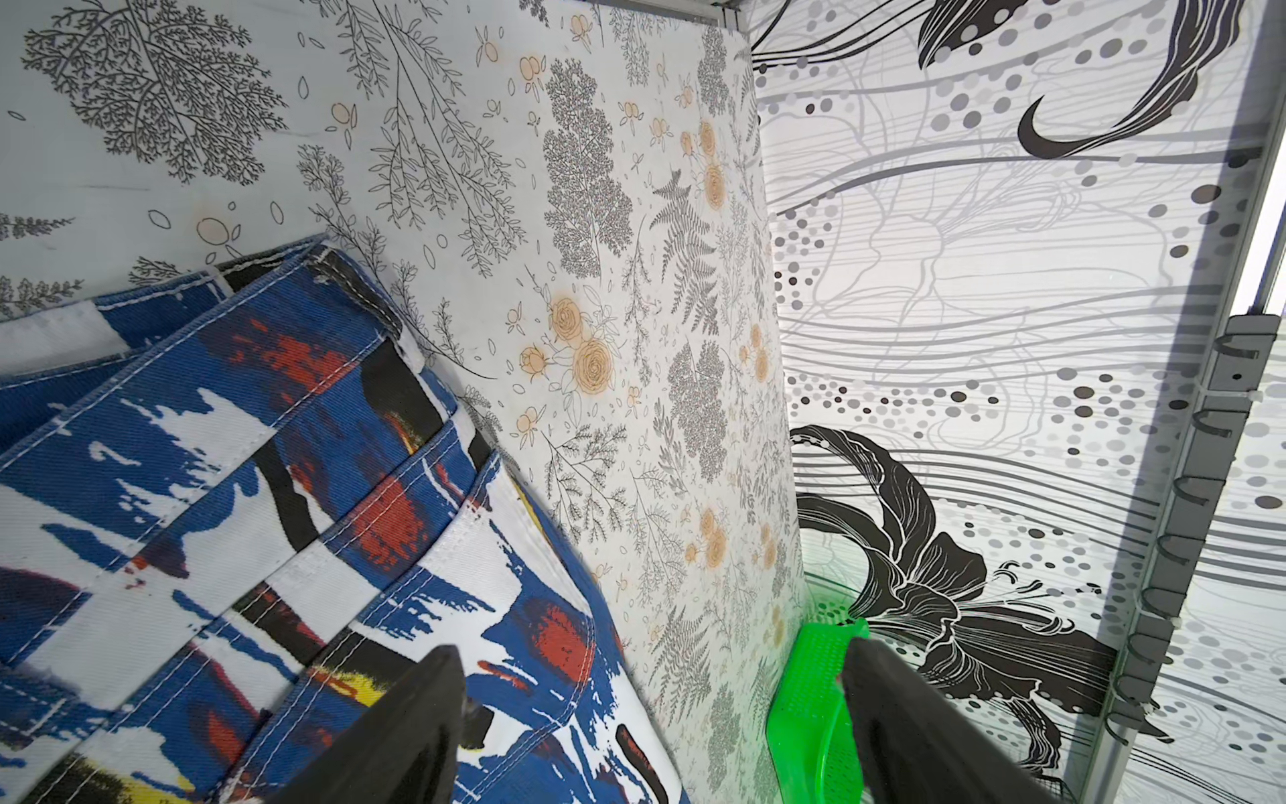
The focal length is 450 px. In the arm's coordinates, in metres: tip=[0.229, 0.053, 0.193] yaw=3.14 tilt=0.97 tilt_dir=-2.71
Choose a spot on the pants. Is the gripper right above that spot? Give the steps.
Pants: at (278, 488)
Where the gripper would land: (352, 507)
Gap right in the image ≈ -0.023 m
Gap up in the image ≈ 0.012 m
Image right, in the arm's axes = (cos(yaw), sin(yaw)) = (cos(3.14), sin(3.14)) = (-1.000, 0.002)
Image up, in the arm's axes = (-sin(yaw), cos(yaw)) = (-0.002, -1.000)
Move = gap right × image right + gap up × image up = -0.023 × (-1.000, 0.002) + 0.012 × (-0.002, -1.000) = (0.023, -0.012) m
Target = tip + move = (0.229, 0.053) + (0.023, -0.012) = (0.252, 0.041) m
Length of the move = √(0.023² + (-0.012)²) = 0.026 m
Lined up (within 0.02 m)? 0.026 ≥ 0.02, so no
